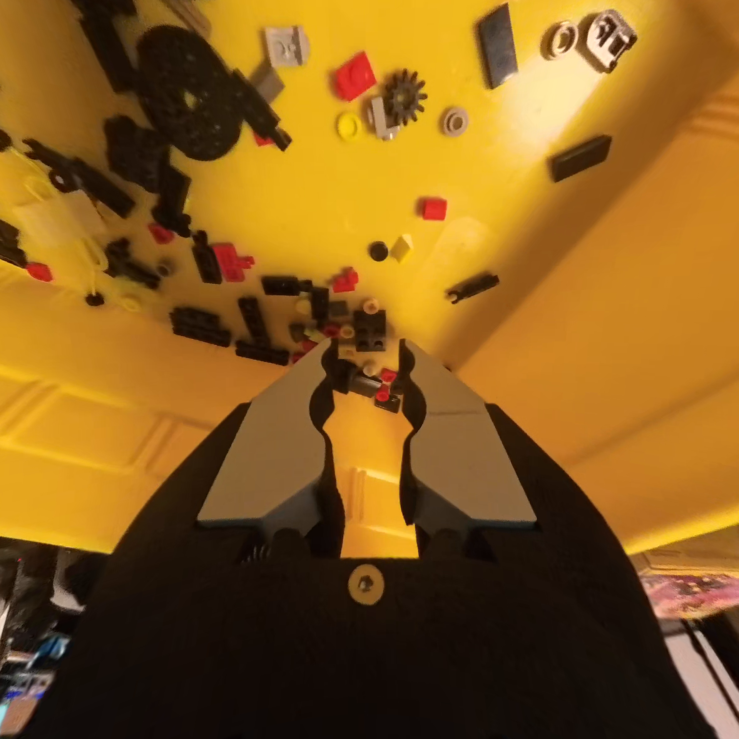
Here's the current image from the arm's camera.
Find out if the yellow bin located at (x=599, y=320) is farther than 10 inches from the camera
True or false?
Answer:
False.
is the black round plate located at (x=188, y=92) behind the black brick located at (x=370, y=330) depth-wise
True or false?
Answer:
False.
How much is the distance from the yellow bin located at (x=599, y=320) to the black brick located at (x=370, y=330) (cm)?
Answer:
Looks like 9.0 centimetres.
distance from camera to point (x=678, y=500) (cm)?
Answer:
About 7.9 centimetres from the camera.
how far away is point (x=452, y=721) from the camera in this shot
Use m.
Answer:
0.038 metres or so.
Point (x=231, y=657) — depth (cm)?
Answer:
4.3 centimetres.
